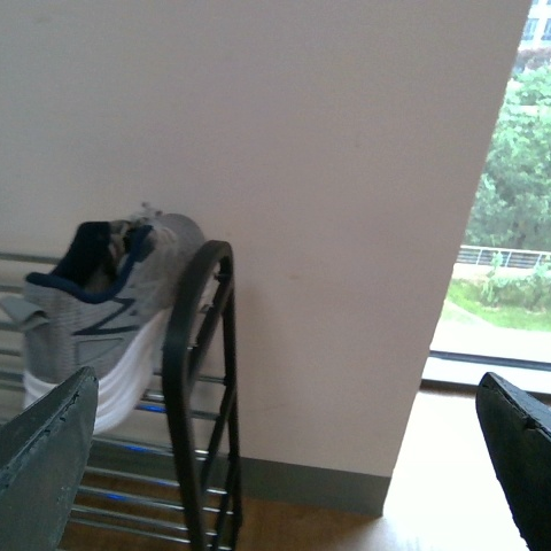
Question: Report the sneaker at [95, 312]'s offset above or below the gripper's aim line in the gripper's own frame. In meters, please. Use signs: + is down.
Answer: +0.110

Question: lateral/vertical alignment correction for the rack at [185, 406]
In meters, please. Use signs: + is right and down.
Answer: -0.053, +0.162

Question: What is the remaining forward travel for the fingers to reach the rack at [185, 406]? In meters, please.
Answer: 0.152

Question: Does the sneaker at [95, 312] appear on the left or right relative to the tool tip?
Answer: left

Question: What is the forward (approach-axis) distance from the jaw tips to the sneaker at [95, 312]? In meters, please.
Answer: 0.189

